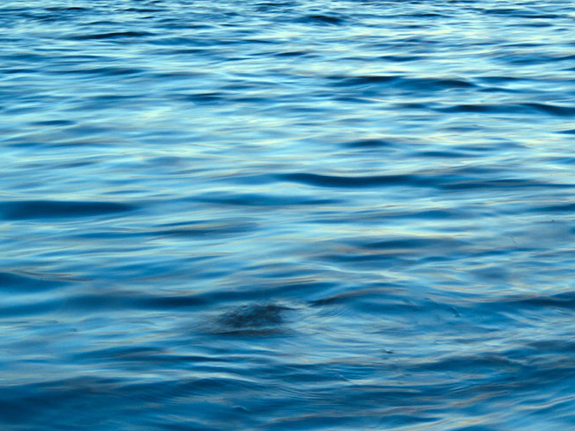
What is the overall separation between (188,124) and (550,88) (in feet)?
16.9

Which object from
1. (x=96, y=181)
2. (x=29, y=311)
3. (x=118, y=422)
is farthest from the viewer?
(x=96, y=181)

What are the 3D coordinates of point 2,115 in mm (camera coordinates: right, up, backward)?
(-3182, 1137, -14646)

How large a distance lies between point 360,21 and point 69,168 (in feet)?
51.2

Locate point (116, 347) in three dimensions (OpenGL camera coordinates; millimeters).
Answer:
(-885, -695, -6733)

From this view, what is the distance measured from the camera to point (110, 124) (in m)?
14.1

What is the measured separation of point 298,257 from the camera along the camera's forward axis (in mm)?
8482

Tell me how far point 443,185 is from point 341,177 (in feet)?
3.15

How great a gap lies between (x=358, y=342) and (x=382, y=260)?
173cm

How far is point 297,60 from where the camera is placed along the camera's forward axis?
19727 millimetres

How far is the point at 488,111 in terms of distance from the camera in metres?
14.7

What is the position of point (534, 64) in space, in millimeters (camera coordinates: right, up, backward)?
(3764, 2313, -18674)

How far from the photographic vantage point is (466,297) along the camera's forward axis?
7.45m

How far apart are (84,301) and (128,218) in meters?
2.13

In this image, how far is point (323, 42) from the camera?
22381 mm

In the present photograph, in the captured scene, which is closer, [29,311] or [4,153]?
[29,311]

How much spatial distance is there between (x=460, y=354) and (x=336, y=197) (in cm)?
401

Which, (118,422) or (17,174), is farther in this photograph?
(17,174)

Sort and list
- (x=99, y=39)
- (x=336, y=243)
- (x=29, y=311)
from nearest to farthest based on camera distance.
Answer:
1. (x=29, y=311)
2. (x=336, y=243)
3. (x=99, y=39)

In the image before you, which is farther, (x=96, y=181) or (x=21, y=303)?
(x=96, y=181)

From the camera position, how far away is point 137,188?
10.8 m

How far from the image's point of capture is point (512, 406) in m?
5.73

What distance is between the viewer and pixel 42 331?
278 inches
